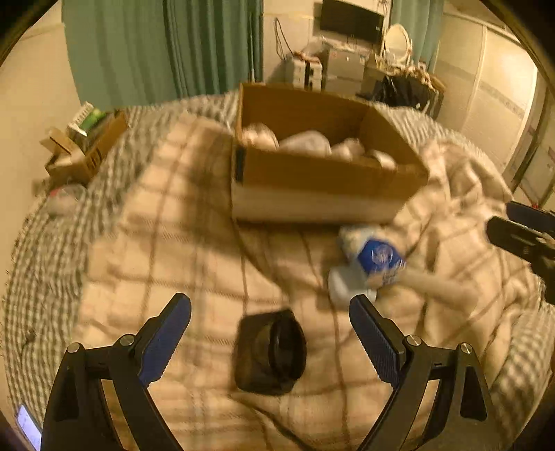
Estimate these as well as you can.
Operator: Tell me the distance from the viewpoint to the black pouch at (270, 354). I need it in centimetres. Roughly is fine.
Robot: 14
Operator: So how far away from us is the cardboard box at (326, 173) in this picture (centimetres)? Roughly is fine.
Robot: 18
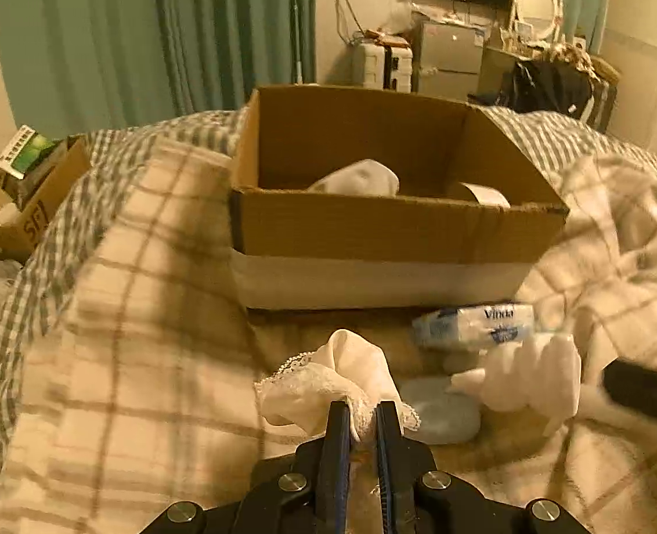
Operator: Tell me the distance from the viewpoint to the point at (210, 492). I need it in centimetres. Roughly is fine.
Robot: 16
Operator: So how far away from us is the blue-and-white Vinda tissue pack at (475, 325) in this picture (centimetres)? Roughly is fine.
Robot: 17
